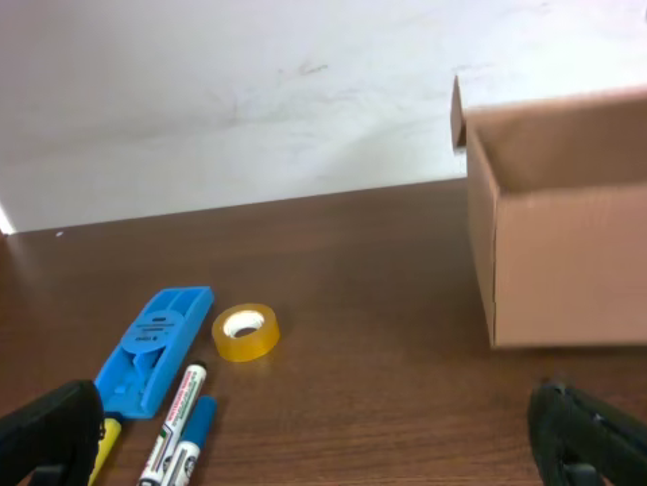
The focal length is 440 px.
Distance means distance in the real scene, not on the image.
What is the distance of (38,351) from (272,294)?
231 mm

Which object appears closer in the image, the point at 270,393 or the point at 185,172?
the point at 270,393

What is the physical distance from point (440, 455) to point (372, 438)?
0.140ft

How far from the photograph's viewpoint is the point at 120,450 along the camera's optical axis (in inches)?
11.91

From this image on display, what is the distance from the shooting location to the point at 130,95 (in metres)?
0.579

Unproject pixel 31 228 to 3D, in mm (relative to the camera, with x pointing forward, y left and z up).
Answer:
(691, 468, 23)

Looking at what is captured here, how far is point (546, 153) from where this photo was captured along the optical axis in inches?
13.55

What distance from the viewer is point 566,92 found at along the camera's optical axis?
550mm

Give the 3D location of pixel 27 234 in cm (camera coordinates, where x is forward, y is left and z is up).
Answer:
(68.3, 46.9, 1.4)

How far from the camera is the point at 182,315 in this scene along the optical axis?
396 millimetres

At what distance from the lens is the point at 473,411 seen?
28.8cm

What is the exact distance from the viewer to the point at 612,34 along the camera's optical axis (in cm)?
51.4

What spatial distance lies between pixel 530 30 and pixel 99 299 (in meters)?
0.586

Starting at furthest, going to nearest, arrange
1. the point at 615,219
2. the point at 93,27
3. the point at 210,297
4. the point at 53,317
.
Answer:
the point at 93,27
the point at 53,317
the point at 210,297
the point at 615,219

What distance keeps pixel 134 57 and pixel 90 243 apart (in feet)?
0.855

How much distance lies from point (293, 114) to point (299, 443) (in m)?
0.423

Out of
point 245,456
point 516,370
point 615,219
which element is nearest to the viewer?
point 615,219

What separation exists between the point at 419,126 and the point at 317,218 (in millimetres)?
182

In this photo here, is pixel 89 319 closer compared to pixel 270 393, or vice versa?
pixel 270 393

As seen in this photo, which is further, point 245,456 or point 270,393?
point 270,393

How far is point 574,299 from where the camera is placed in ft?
0.834

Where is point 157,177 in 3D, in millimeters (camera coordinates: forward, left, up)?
(636, 243, 95)

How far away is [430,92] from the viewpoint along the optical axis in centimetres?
55.9
